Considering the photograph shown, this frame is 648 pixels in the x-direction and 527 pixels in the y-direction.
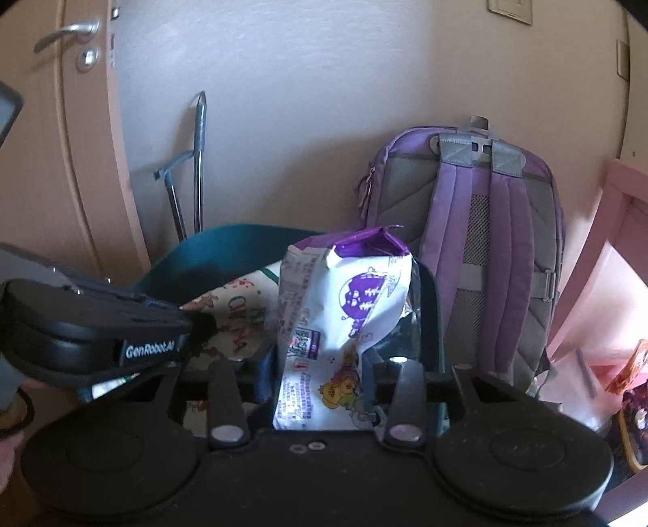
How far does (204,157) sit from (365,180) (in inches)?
12.65

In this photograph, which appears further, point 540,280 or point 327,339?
point 540,280

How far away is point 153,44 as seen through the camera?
1.315ft

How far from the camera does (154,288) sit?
22.5 cm

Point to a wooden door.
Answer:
(53, 142)

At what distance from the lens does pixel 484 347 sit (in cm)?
37.4

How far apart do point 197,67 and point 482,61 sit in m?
0.497

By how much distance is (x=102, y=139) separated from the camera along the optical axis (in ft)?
1.378

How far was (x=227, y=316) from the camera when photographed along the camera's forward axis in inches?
7.55

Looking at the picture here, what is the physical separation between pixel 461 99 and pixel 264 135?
344 mm

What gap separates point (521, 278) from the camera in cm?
33.6

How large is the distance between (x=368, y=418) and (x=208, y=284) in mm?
222

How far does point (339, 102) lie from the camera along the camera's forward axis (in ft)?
1.434

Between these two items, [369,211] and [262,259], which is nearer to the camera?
[262,259]

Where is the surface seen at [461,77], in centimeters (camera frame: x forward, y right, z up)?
(36.6, 23.3, 31.5)

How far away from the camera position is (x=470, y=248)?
375 mm

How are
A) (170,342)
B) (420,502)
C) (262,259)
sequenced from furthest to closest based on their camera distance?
(262,259), (170,342), (420,502)

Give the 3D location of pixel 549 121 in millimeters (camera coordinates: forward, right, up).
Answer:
(355, 406, 267)
